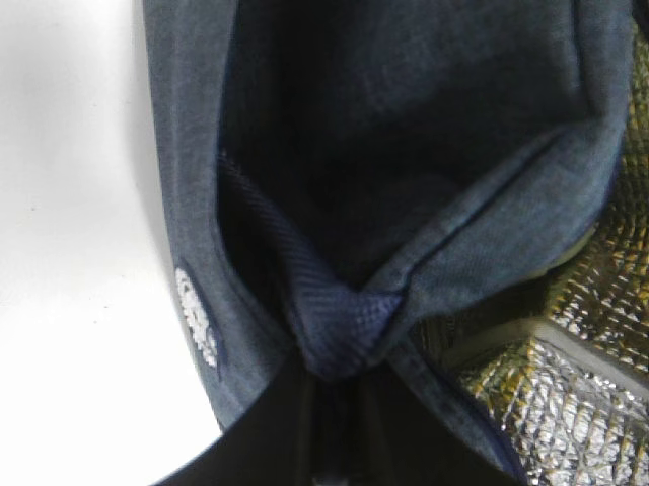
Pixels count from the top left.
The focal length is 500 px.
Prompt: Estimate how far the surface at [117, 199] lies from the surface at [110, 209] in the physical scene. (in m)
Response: 0.005 m

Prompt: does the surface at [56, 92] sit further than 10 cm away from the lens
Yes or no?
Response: Yes

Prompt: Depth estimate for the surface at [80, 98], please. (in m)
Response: 0.221 m

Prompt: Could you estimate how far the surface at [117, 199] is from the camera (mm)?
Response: 223 mm

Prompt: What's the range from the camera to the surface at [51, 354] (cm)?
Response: 21.1 cm

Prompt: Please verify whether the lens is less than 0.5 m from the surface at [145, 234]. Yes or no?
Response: Yes

